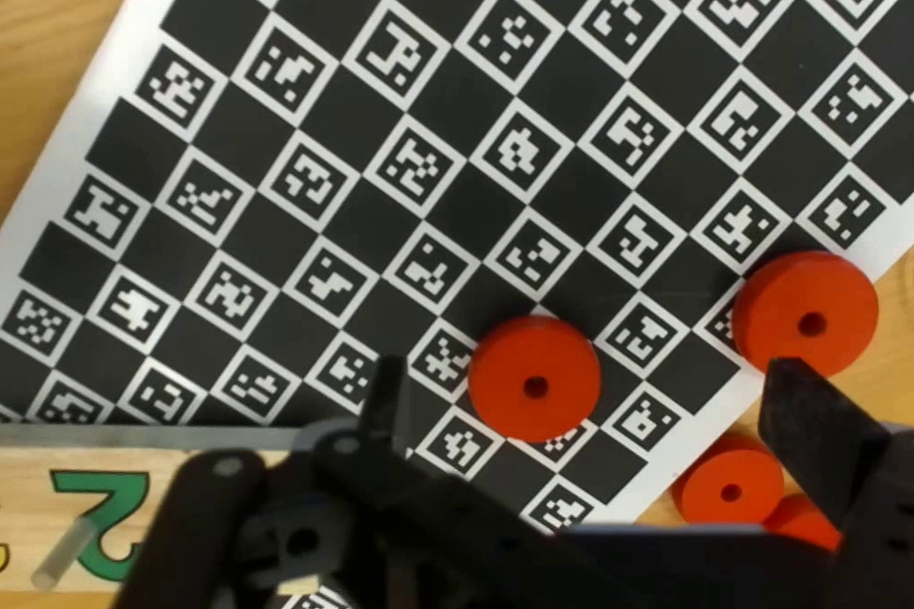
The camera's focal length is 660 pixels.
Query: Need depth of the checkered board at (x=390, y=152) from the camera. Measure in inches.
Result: Approximately 6.8 inches.
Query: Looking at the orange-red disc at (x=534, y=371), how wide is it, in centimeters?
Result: Approximately 3.6 centimeters.
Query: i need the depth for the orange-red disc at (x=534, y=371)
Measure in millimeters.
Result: Approximately 182 millimeters.
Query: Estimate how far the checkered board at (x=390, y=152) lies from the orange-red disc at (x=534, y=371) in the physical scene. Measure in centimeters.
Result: Approximately 7.1 centimeters.
